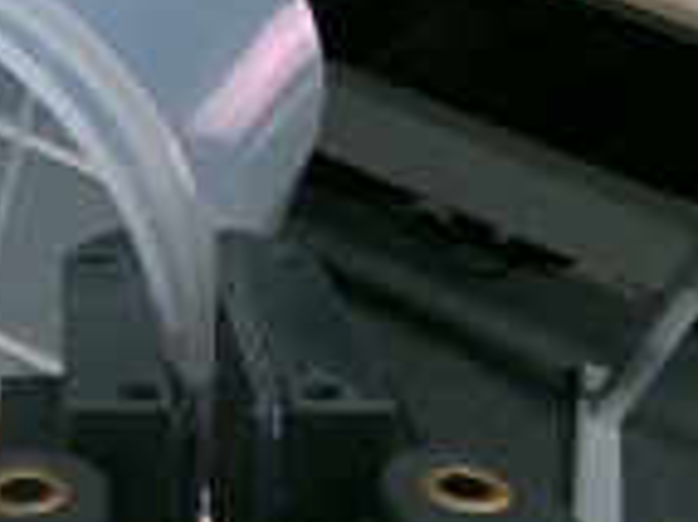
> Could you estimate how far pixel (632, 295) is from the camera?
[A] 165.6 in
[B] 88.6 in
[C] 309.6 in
B
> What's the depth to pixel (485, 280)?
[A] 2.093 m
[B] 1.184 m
A
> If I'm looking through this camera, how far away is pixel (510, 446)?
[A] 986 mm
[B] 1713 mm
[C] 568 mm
B
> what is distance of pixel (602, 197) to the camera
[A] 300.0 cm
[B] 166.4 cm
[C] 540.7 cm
B
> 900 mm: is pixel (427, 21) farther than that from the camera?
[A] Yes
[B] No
A
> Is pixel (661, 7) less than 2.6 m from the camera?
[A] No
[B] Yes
B
